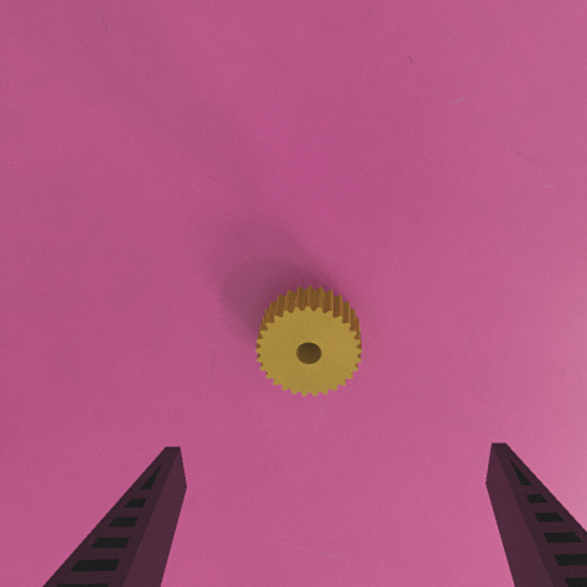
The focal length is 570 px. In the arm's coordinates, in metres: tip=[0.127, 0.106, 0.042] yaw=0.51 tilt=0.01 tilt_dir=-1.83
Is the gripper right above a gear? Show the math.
Gear: at (310, 325)
Going straight down, the gripper lands at: (336, 349)
Error right in the image ≈ -0.009 m
Error up in the image ≈ 0.011 m
Image right, in the arm's axes = (cos(yaw), sin(yaw)) = (cos(0.51), sin(0.51)) = (0.873, 0.488)
Image up, in the arm's axes = (-sin(yaw), cos(yaw)) = (-0.488, 0.873)
Move = error right × image right + error up × image up = -0.009 × (0.873, 0.488) + 0.011 × (-0.488, 0.873) = (-0.013, 0.005) m
New position = tip + move = (0.127, 0.106) + (-0.013, 0.005) = (0.114, 0.111) m
Length of the move = √((-0.013)² + 0.005²) = 0.014 m
Lined up (within 0.02 m)? 0.014 < 0.02, so yes
